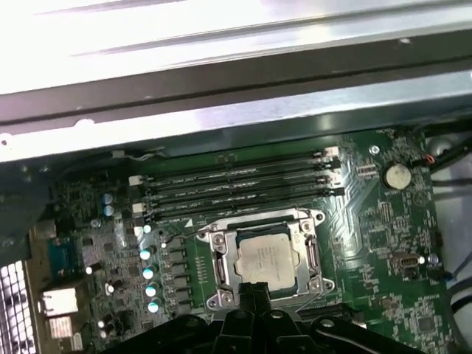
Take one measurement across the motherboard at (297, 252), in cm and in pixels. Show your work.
Real span ~ 30.6 cm
Edges: (54, 277), (440, 238)
Span in the image = sqrt((440 - 54)**2 + (277 - 238)**2) = 388 px
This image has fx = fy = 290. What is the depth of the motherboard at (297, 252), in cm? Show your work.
Depth = focal length * real span / span in the image = 290 * 30.6 / 388 = 22.9 cm
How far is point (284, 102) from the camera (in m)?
0.083
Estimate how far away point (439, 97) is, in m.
0.084
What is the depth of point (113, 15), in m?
0.244
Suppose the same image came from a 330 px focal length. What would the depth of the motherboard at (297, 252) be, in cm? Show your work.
Depth = focal length * real span / span in the image = 330 * 30.6 / 388 = 26.0 cm
